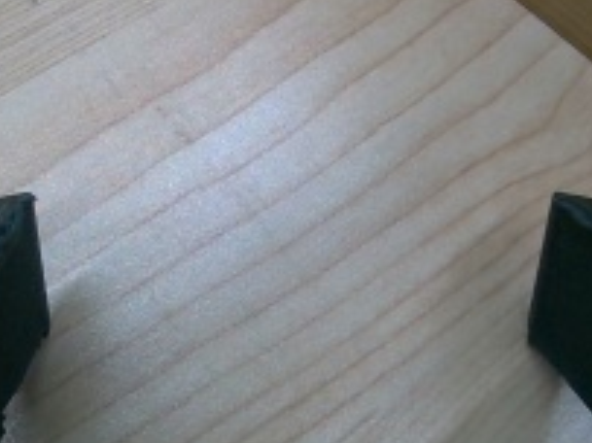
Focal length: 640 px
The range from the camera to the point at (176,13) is 5.0 in.
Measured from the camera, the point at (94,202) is 4.2 in away.
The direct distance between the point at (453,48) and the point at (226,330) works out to 2.9 in.
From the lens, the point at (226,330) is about 3.9 in away.
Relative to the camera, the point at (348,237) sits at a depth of 4.2 in.
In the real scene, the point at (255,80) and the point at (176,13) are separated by 0.9 in, point to point.
